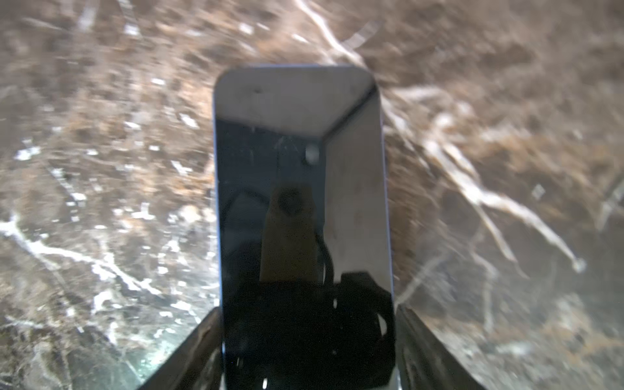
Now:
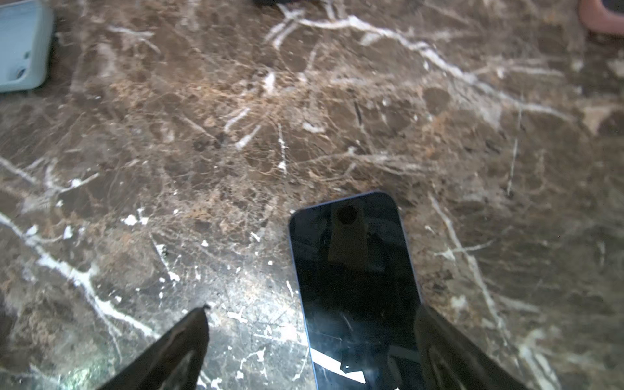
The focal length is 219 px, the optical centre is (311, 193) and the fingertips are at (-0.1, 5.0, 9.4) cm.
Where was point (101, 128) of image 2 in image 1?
out of view
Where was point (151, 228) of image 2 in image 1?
[43, 155]
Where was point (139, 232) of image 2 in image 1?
[35, 164]
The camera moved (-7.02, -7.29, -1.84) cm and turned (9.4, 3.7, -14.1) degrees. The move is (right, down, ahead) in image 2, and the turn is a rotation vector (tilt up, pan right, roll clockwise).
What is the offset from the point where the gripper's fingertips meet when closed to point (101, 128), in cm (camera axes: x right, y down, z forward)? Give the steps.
Same point in image 1: out of view, so can't triangulate
Depth: about 18.3 cm
Right of the camera: about -17.7 cm
Down from the camera: about -5.1 cm
From the fingertips = (right, down, depth) - fingertips = (-17.7, -5.1, 18.3) - (-0.1, 5.0, 9.4) = (-17.6, -10.1, 8.9) cm
Would the fingertips close on that exact spot? no
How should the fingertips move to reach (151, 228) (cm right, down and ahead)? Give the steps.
Same point in image 1: (43, 155)
Lens distortion: small
Corrected for the turn = (43, 155) rotated by (-9.4, -3.7, 14.1) degrees = (31, 121)
Parallax in x = 31 - 151 = -120 px
Pixels from centre = 31 - 311 = -280 px
Depth = (focal length * move right - pixels from centre * move ahead) / parallax = (219 * (-7.02) - (-280) * (-1.84)) / (-120) = (-1537.38 - 515.2) / (-120) = -2052.58 / (-120) = 17.1 cm
Right of the camera: about -12.5 cm
Down from the camera: about 2.6 cm
From the fingertips = (right, down, depth) - fingertips = (-12.5, 2.6, 17.1) - (-0.1, 5.0, 9.4) = (-12.4, -2.4, 7.7) cm
Would the fingertips close on that exact spot? no
